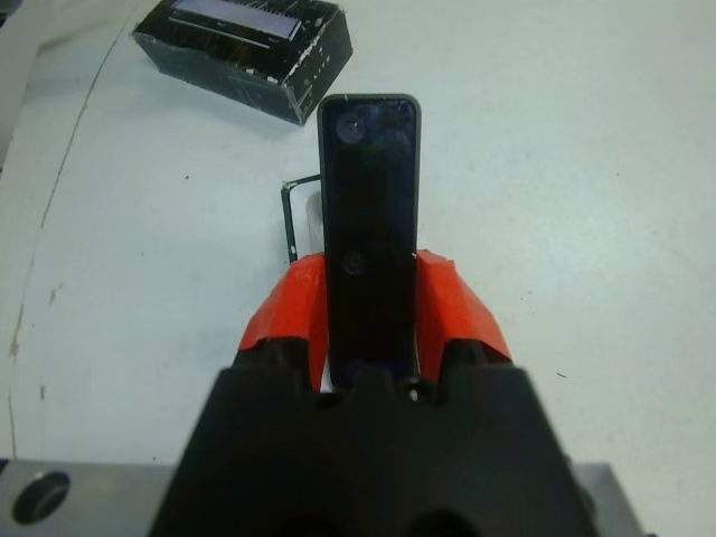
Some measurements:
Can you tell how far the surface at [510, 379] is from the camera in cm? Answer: 6.1 cm
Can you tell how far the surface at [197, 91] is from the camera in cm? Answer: 18.7 cm
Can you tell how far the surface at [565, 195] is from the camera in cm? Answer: 13.8 cm
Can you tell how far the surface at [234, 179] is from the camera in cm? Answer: 16.7 cm
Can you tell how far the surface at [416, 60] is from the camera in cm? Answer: 16.9 cm
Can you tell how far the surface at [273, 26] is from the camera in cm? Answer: 15.6 cm
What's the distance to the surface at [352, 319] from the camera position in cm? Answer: 11.7 cm
